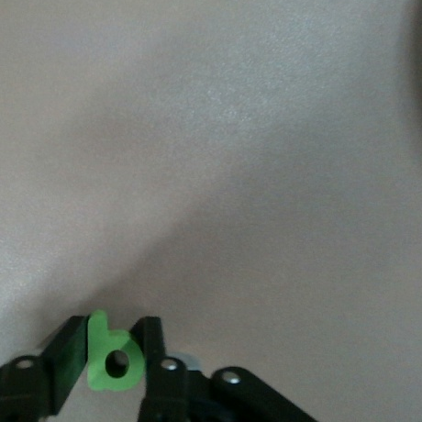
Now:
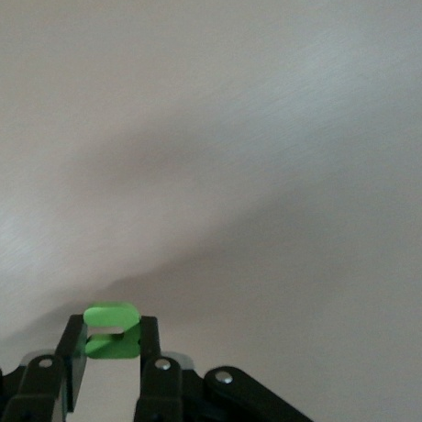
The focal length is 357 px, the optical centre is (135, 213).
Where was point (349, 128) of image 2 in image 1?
[140, 211]
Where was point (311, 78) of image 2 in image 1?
[76, 167]
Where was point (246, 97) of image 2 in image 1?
[5, 215]
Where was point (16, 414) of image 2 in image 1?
on the gripper
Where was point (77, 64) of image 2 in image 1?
out of view
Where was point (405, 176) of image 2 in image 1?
[226, 244]
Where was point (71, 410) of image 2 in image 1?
on the gripper
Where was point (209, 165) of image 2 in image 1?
out of view
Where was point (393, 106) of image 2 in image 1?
[185, 169]
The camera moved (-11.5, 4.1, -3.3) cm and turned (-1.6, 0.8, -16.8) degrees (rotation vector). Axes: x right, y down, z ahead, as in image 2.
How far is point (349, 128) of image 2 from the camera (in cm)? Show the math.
In image 1: (140, 211)
Lens distortion: small
Corrected for the turn = (140, 211) rotated by (1.6, -0.8, 16.8) degrees = (137, 202)
Disparity in x = 137 - 349 = -212 px
Pixels from centre = 137 - 135 = 2 px
Depth = (focal length * move right - pixels from centre * move ahead) / disparity = (357 * (-11.5) - 2 * (-3.3)) / (-212) = (-4105.5 - (-6.6)) / (-212) = -4098.9 / (-212) = 19.3 cm
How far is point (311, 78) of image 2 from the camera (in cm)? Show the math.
In image 1: (76, 167)
Lens distortion: small
Corrected for the turn = (76, 167) rotated by (1.6, -0.8, 16.8) degrees = (88, 141)
Disparity in x = 88 - 311 = -223 px
Pixels from centre = 88 - 135 = -47 px
Depth = (focal length * move right - pixels from centre * move ahead) / disparity = (357 * (-11.5) - (-47) * (-3.3)) / (-223) = (-4105.5 - 155.1) / (-223) = -4260.6 / (-223) = 19.1 cm
